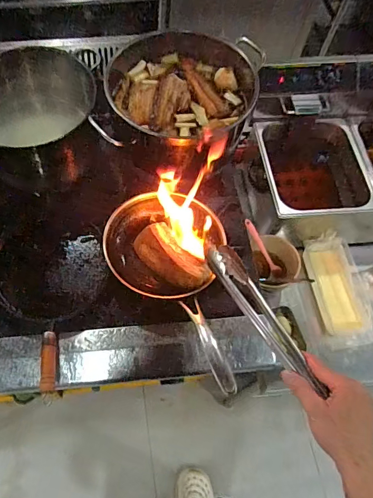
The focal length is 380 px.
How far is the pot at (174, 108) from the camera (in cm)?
83.2
